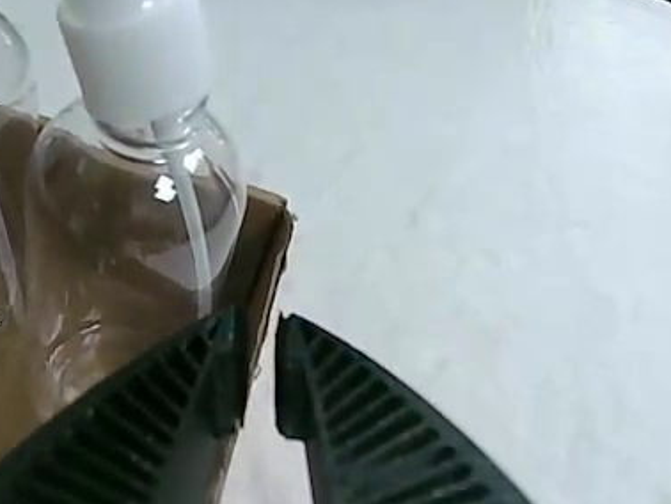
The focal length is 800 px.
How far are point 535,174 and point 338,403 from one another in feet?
0.726

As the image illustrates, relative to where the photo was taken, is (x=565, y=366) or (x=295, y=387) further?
(x=565, y=366)

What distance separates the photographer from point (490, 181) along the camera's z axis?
304 millimetres

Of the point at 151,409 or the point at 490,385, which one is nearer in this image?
the point at 151,409

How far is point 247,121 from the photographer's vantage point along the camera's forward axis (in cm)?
29.0

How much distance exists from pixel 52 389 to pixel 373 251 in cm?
11.4

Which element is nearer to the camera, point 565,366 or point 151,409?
point 151,409

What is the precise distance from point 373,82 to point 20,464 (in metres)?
0.252

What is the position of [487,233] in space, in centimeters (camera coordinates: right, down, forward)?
(5.4, -0.7, 28.6)

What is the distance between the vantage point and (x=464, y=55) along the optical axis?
352 mm

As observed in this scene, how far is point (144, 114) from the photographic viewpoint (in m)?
0.123

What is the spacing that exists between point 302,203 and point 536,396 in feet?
0.318

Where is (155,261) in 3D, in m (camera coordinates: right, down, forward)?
(-0.034, 0.002, 0.149)

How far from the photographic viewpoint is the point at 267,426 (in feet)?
0.710

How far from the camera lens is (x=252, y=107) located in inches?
11.64

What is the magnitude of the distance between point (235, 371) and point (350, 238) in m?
0.138

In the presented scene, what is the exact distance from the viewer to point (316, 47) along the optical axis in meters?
0.330

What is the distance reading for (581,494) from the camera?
0.230 meters

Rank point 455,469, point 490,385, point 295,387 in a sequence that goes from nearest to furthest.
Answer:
point 455,469
point 295,387
point 490,385

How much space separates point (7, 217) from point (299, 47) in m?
0.174

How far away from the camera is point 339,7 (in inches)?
13.82

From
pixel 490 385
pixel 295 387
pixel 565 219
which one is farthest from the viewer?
pixel 565 219

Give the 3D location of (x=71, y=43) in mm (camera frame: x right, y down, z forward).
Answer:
(-40, -31, 118)
